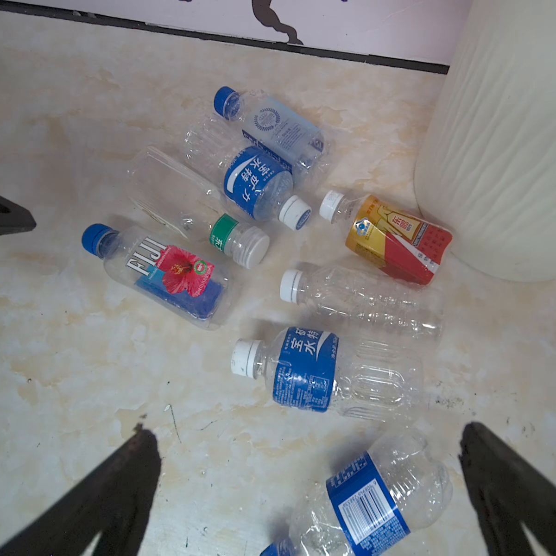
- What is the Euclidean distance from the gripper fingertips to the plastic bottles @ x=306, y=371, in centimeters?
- 16.0 cm
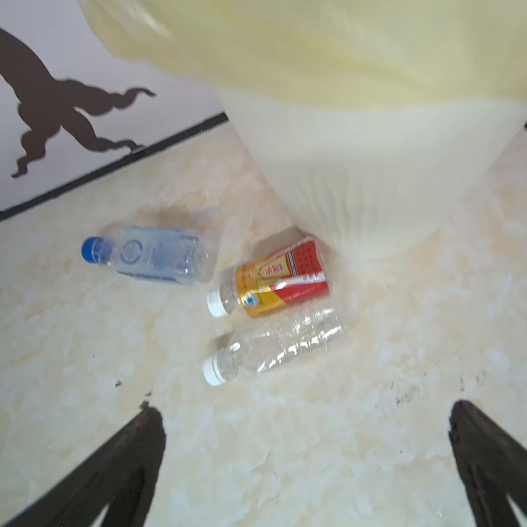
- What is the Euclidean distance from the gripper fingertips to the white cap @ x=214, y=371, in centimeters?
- 24.1 cm
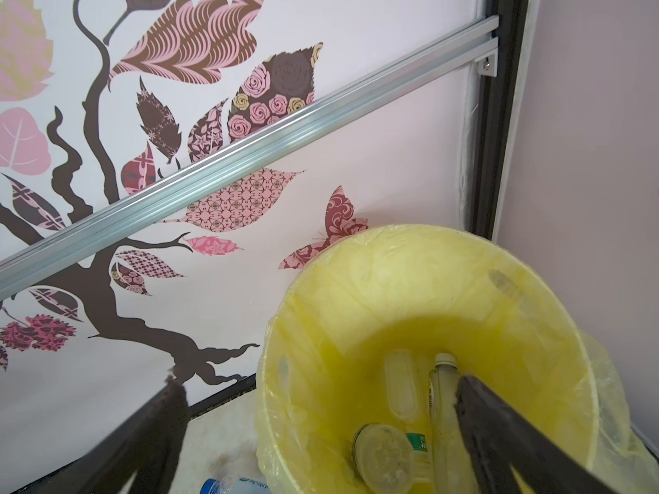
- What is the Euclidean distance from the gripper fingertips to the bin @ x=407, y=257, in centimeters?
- 28.2 cm
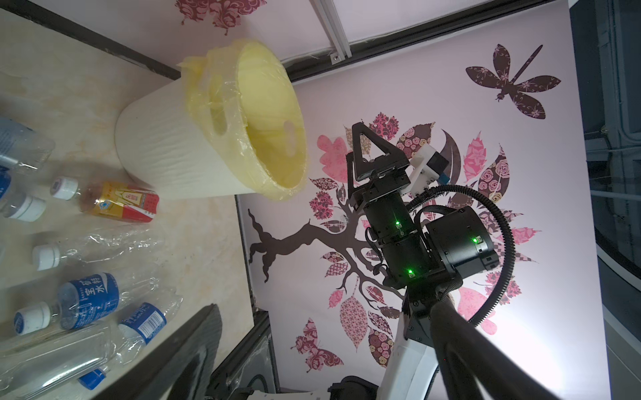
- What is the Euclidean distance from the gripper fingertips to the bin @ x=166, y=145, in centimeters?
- 41.3 cm
